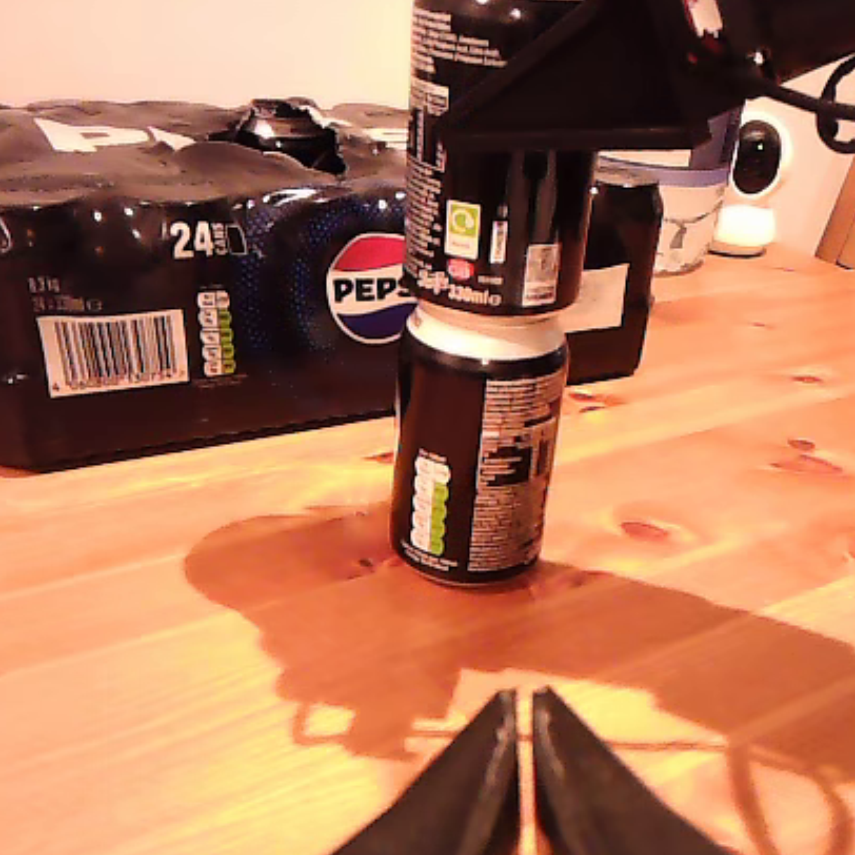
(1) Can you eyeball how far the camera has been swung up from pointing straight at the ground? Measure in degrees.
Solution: 64
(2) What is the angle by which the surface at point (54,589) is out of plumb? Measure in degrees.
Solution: 90
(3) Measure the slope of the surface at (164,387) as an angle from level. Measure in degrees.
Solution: 87
